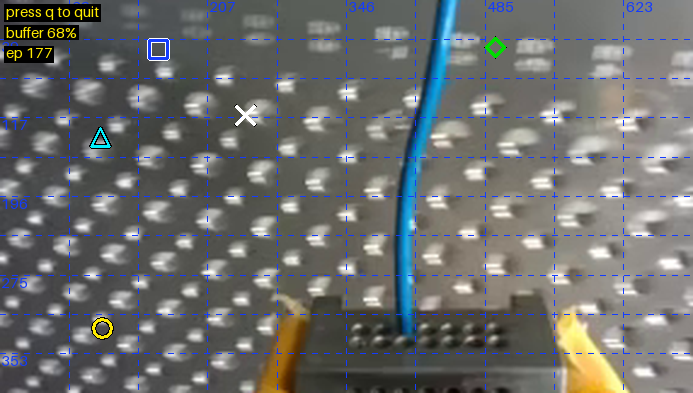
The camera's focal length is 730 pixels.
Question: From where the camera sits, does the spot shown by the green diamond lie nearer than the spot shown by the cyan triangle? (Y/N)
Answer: Y

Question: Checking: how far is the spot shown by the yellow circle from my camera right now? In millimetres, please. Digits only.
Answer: 292

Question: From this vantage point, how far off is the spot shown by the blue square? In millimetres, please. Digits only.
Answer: 232

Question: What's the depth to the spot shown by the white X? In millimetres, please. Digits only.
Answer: 232

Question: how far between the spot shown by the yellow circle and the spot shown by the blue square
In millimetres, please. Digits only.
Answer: 119

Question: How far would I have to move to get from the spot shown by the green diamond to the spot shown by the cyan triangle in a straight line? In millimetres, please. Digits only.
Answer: 136

